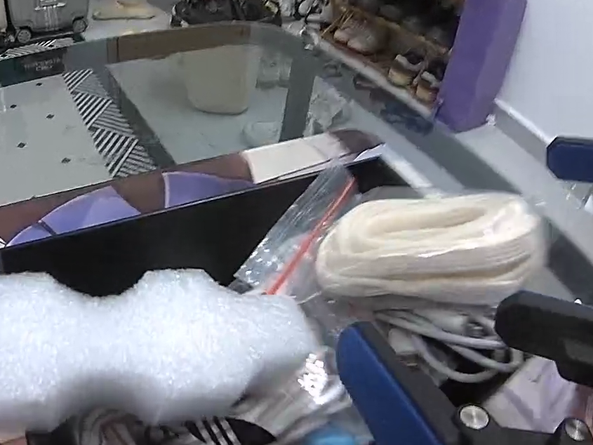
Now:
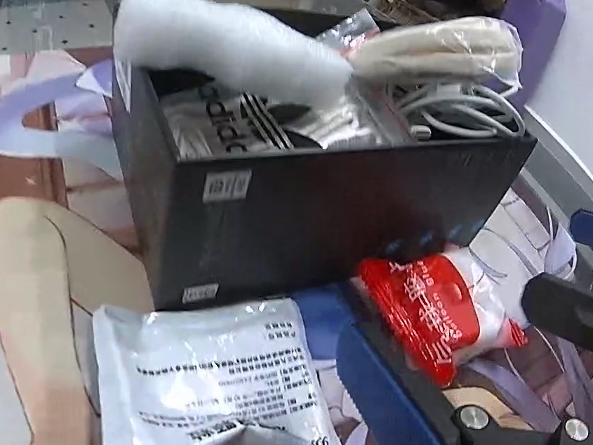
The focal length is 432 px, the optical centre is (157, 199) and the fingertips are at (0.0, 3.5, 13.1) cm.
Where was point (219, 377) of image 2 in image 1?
out of view
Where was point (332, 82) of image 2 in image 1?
[284, 371]
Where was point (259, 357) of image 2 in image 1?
out of view
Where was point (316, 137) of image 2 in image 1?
[268, 420]
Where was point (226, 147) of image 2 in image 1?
out of view
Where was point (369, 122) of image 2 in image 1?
[339, 377]
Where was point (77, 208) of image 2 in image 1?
out of view
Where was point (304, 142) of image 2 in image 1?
[252, 435]
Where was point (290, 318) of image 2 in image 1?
out of view
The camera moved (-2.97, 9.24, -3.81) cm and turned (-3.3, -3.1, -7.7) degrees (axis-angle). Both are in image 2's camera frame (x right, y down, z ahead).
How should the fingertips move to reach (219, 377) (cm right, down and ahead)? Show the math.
Match in image 1: out of view, so can't triangulate
Estimated depth ≈ 13.4 cm
Right of the camera ≈ 2.1 cm
Down from the camera ≈ 5.9 cm
From the fingertips = (right, down, depth) - fingertips = (2.1, 5.9, 13.4) - (0.0, 3.5, 13.1) = (2.1, 2.4, 0.3) cm
Between the fingers? no
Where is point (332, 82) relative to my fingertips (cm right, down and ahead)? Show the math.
Match in image 1: (284, 371)
Lens distortion: too large to triangulate
Estimated depth ≈ 15.0 cm
Right of the camera ≈ 6.6 cm
Down from the camera ≈ -4.5 cm
From the fingertips = (right, down, depth) - fingertips = (6.6, -4.5, 15.0) - (0.0, 3.5, 13.1) = (6.6, -8.0, 1.9) cm
Between the fingers? no
